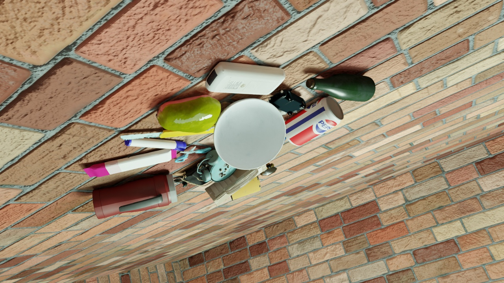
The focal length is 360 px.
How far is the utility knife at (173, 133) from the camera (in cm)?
73.4
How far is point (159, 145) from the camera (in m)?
0.743
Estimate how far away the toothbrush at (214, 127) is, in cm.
77.4
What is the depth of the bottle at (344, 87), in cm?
72.6
